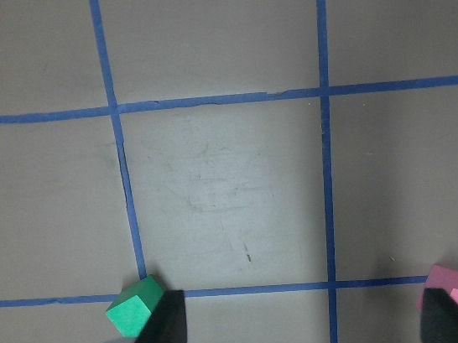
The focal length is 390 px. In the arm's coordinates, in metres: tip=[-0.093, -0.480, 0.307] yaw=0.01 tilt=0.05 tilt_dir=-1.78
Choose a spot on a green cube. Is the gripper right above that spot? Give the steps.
Green cube: pixel (129, 312)
Where the gripper would land: (293, 167)
Gap right in the picture ≈ -0.191 m
Gap up in the picture ≈ -0.160 m
Picture right, in the arm's axes = (cos(yaw), sin(yaw)) = (cos(0.01), sin(0.01)) = (1.000, 0.010)
Picture up, in the arm's axes = (-sin(yaw), cos(yaw)) = (-0.010, 1.000)
Move = gap right × picture right + gap up × picture up = -0.191 × (1.000, 0.010) + (-0.160) × (-0.010, 1.000) = (-0.189, -0.162) m
Goal = tip + move = (-0.093, -0.480) + (-0.189, -0.162) = (-0.282, -0.642) m
Distance to move = √((-0.189)² + (-0.162)²) = 0.249 m
Lined up (within 0.02 m)? 0.249 ≥ 0.02, so no
